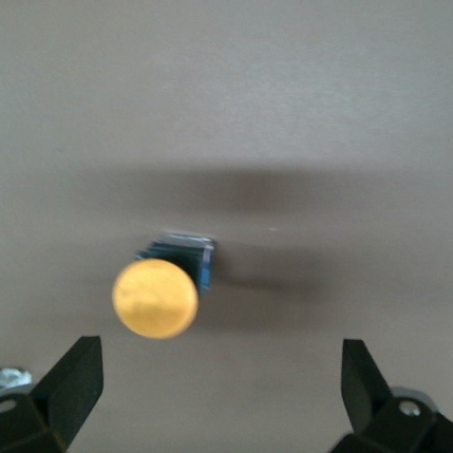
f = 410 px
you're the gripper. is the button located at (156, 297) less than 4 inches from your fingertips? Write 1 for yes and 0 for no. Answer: 1
